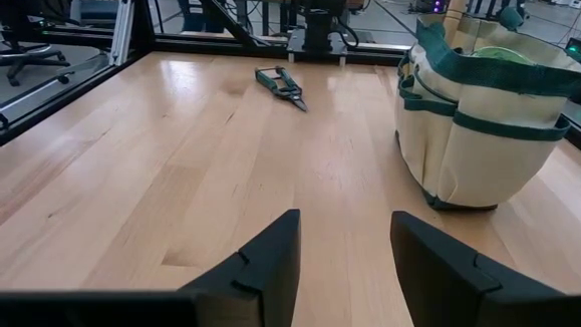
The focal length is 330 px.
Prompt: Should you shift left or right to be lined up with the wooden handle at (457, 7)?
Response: Right

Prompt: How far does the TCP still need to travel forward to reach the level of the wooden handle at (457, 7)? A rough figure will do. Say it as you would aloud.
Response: Twenty-seven centimetres

